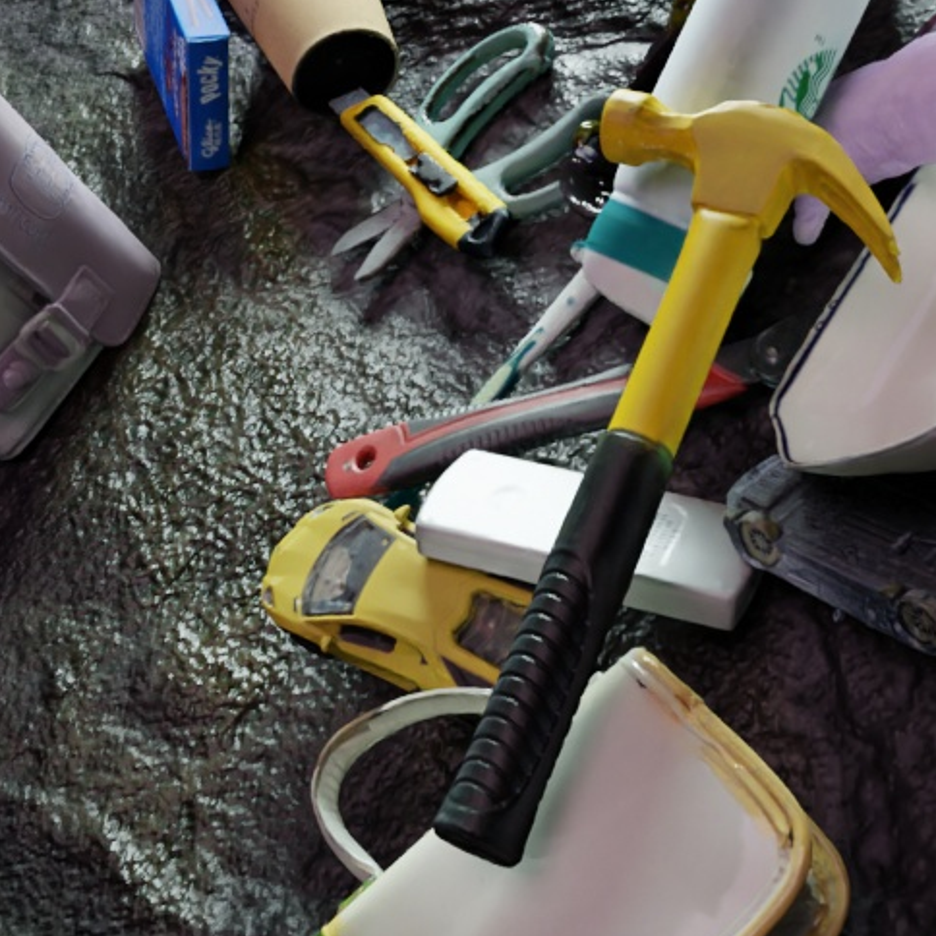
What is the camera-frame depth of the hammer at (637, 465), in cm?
63.4
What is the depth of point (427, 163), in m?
0.870
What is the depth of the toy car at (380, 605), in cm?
71.6
